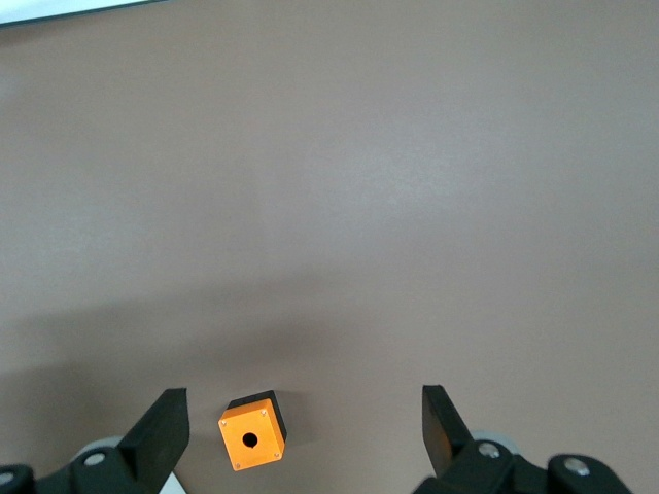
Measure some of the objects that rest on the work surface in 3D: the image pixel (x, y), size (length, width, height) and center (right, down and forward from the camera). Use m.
- orange and black cube: [252, 428], [0.084, 0.080, 0.062], [-0.106, 0.263, 0.580] m

